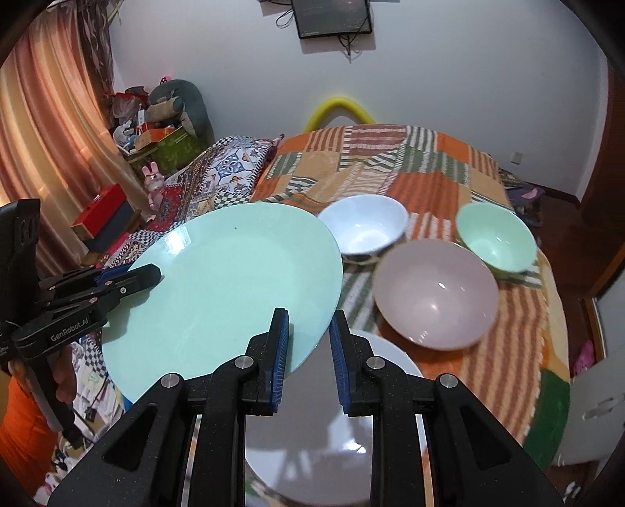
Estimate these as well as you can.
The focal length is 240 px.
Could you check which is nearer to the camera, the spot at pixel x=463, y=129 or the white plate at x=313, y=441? the white plate at x=313, y=441
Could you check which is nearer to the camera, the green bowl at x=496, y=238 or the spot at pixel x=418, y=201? the green bowl at x=496, y=238
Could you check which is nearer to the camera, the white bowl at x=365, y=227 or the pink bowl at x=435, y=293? the pink bowl
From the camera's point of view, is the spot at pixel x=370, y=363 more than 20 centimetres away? no
